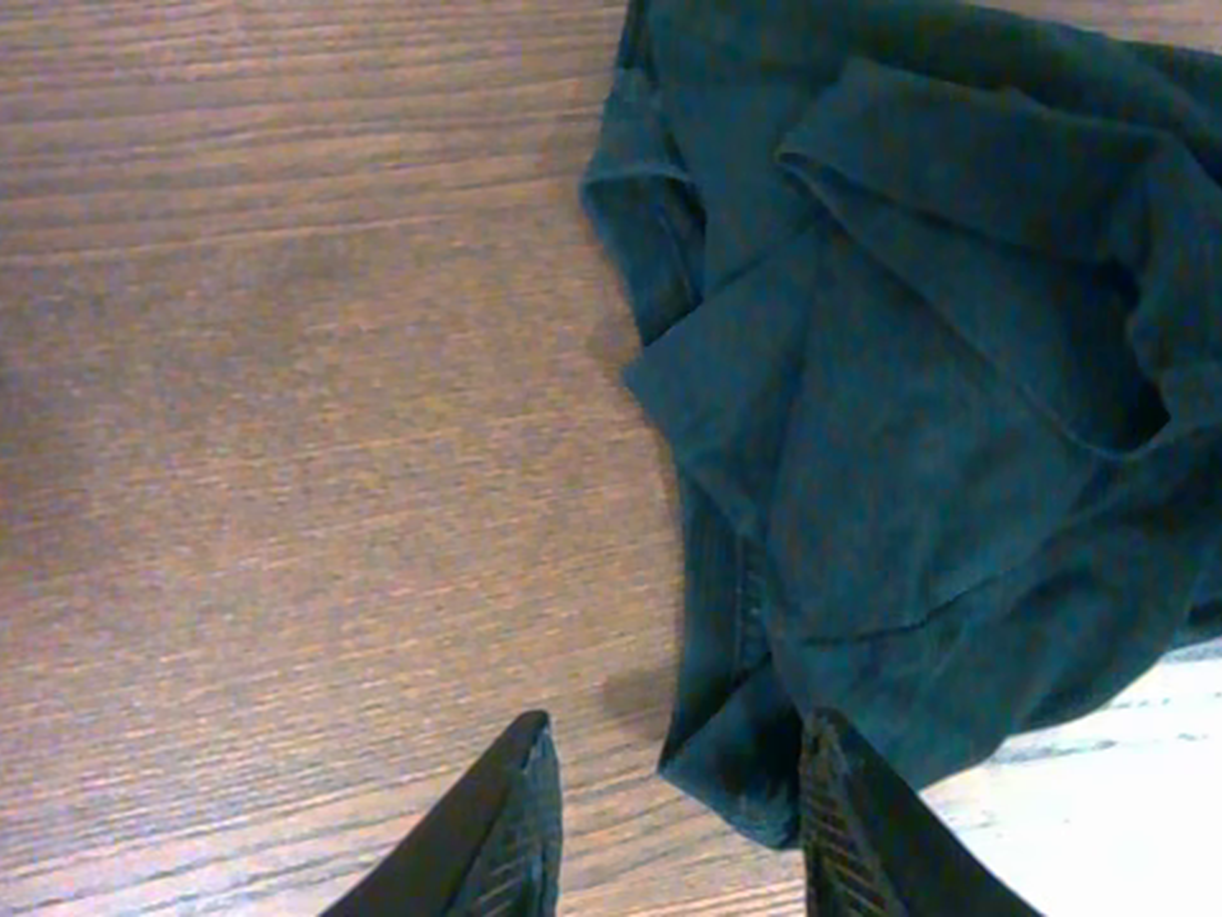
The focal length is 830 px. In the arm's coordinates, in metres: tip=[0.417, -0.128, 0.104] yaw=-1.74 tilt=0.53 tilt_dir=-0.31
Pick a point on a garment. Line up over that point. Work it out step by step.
Garment: pixel (1017, 383)
Spot straight below the gripper: (644, 627)
Offset right in the image ≈ 0.089 m
Offset up in the image ≈ 0.061 m
Image right, in the arm's axes = (cos(yaw), sin(yaw)) = (cos(-1.74), sin(-1.74)) = (-0.168, -0.986)
Image up, in the arm's axes = (-sin(yaw), cos(yaw)) = (0.986, -0.168)
Move = offset right · image right + offset up · image up = 0.089 · (-0.168, -0.986) + 0.061 · (0.986, -0.168) = (0.045, -0.098) m
Target = tip + move = (0.417, -0.128) + (0.045, -0.098) = (0.462, -0.226) m
Length of the move = √(0.045² + (-0.098)²) = 0.108 m
Already lined up (within 0.02 m)? 0.108 ≥ 0.02, so no
